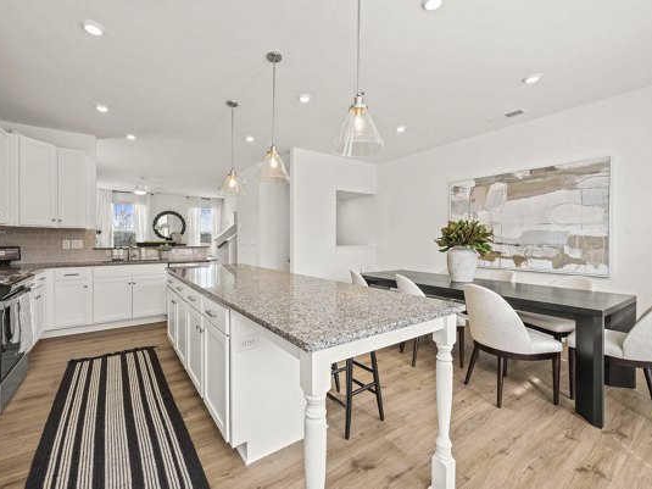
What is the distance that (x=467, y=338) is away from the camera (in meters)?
3.78

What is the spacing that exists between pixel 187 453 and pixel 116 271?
2.99 meters

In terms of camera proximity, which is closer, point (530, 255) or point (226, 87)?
point (226, 87)

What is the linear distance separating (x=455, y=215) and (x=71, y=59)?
4.44 m

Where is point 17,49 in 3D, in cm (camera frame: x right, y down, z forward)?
(-222, -140, 211)

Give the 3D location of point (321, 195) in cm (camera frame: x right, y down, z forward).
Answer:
(-8, -77, 482)

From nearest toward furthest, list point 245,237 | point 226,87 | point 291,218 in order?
point 226,87
point 291,218
point 245,237

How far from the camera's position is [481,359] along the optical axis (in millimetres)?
3044

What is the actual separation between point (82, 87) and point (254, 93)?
152cm

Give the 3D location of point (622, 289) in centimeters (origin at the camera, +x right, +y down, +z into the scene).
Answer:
(287, 44, 308)

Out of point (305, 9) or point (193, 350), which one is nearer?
point (305, 9)

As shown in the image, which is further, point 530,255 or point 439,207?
point 439,207

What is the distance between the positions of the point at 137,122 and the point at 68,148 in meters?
1.06

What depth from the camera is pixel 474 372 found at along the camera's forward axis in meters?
2.72

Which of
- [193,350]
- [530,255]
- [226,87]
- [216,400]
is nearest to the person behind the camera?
[216,400]

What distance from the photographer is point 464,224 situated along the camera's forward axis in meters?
2.90

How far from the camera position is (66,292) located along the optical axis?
3479 millimetres

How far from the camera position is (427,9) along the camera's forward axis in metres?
1.85

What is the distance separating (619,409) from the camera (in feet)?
7.02

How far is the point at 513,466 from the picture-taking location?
162 cm

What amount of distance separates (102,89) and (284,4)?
2.01m

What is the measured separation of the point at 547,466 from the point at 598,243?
8.24ft

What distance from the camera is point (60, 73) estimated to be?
7.99ft
